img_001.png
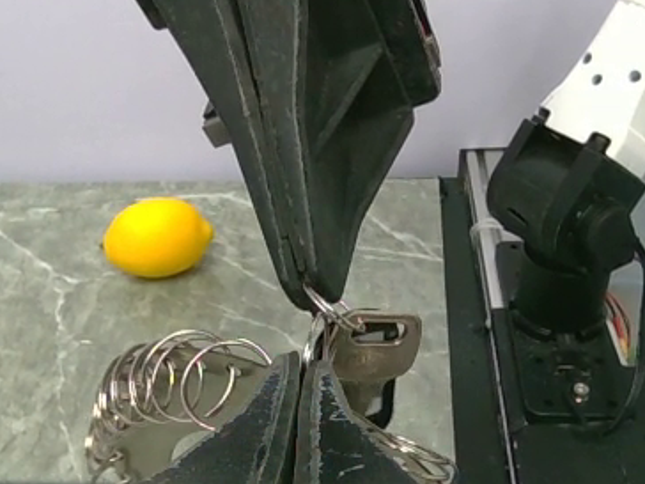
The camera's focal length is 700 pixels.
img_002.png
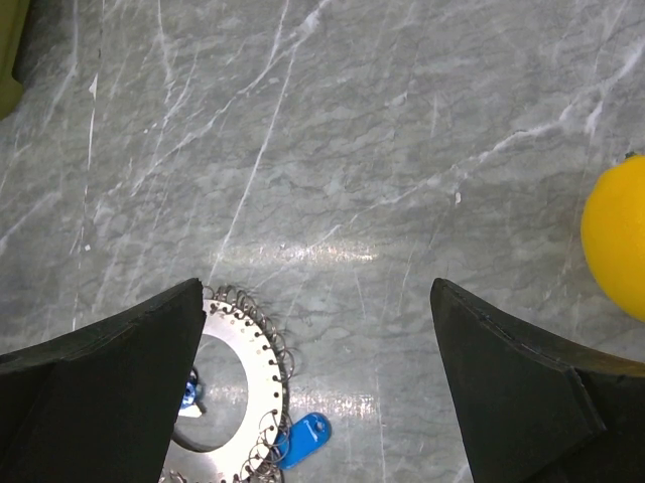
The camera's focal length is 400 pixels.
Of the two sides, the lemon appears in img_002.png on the right.
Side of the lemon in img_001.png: left.
